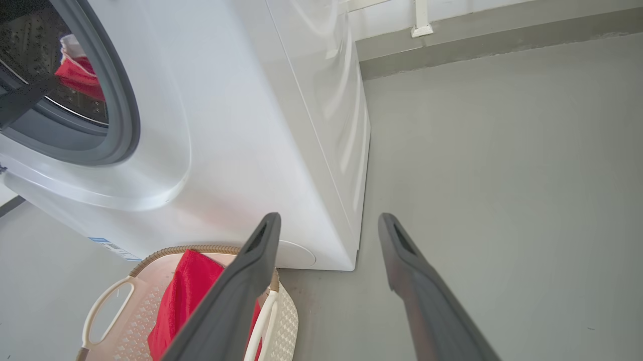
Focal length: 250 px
[request] How far does the small white fitting located at (421, 25) sit from the washing machine located at (241, 126)?
a: 39 inches
b: 71 inches
c: 12 inches
d: 22 inches
[reply] a
[request] Find the distance between the spot at (548, 77) and the camera.
a: 16 inches
b: 26 inches
[reply] b
[request] Looking at this photo, is the small white fitting located at (421, 25) farther from the camera than the washing machine located at (241, 126)?
a: Yes
b: No
[reply] a
[request] Camera-to-spot at (338, 293) range?
a: 10 inches
b: 17 inches
[reply] b
[request] Does the spot at (374, 281) fall at a range of less than 38 inches from the camera?
a: No
b: Yes
[reply] b
